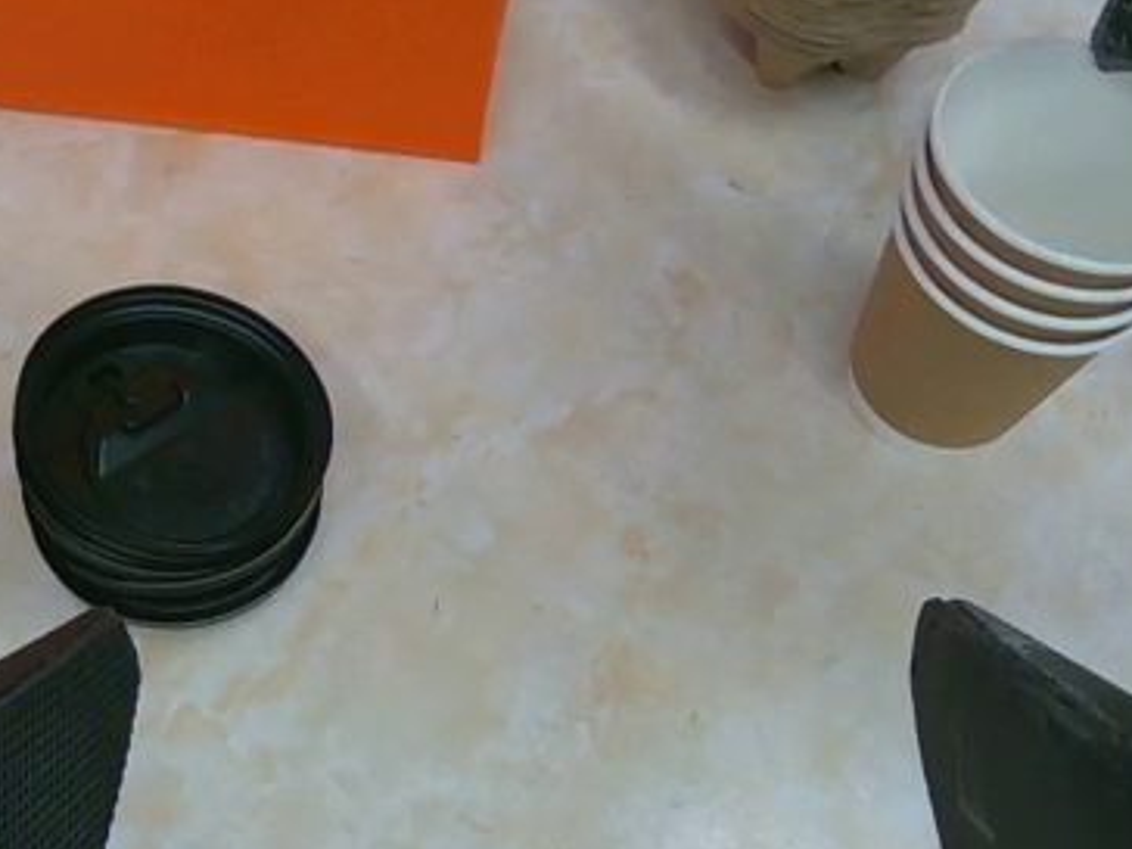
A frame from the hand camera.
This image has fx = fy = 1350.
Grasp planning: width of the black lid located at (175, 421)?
8.9 centimetres wide.
